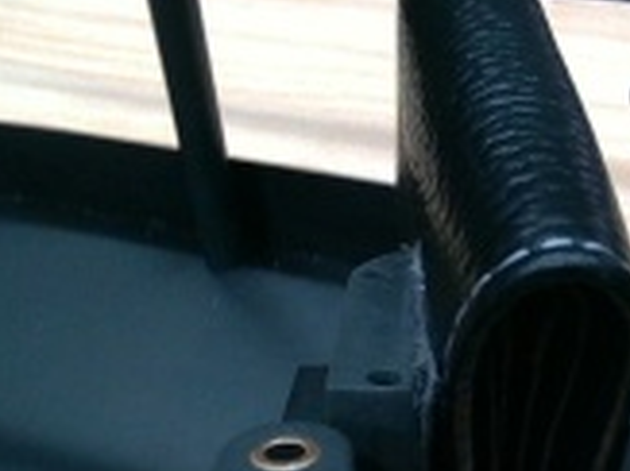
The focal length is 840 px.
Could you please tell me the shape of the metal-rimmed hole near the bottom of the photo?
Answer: The hole looks round, appearing as an oval from this angle.
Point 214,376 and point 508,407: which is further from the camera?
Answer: point 214,376
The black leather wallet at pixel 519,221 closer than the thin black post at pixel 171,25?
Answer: yep
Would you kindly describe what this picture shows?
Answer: A close-up, slightly blurry view shows a dark textured item with pale stitching beside dark blue-grey parts and a thin post, with a bright, light-coloured surface behind them.
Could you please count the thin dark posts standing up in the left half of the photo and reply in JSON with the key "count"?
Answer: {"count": 1}
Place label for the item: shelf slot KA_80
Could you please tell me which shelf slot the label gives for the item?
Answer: The label gives shelf slot KA_80.
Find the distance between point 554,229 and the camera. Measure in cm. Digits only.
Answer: 6.9
